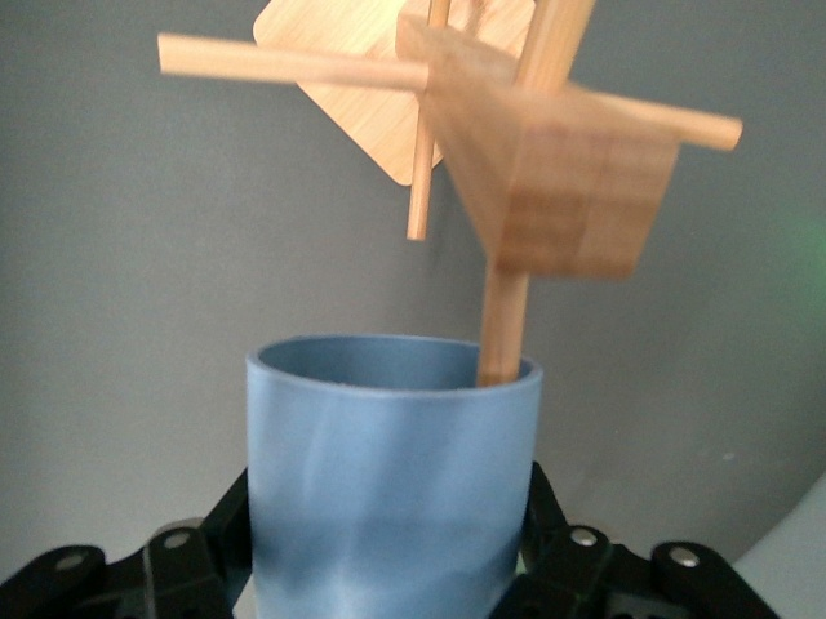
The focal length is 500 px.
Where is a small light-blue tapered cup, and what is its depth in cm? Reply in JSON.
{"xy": [391, 463], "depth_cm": 9.4}
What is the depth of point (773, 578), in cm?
74.1
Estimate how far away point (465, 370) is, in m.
0.17
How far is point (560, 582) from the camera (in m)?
0.09
